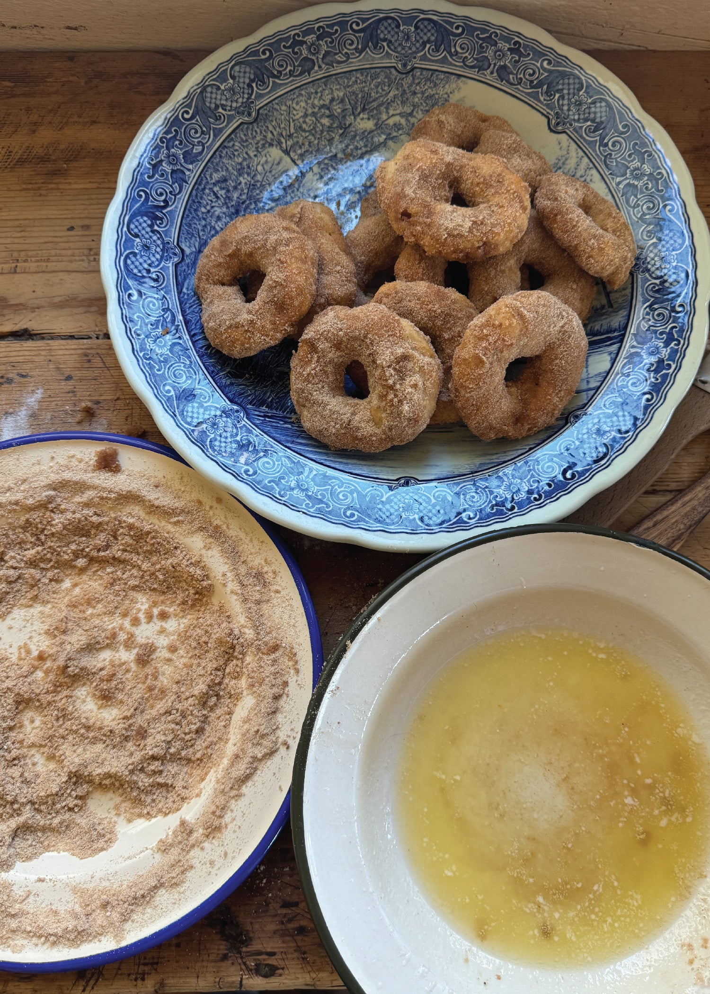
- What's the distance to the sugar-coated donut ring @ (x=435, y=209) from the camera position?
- About 0.456 metres
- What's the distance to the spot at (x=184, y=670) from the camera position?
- About 0.469 metres
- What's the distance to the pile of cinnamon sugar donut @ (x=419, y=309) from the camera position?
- About 0.463 metres
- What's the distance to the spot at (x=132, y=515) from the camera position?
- About 0.477 metres
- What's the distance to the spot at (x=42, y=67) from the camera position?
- About 0.534 metres
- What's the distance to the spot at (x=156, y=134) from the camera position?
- About 0.484 metres
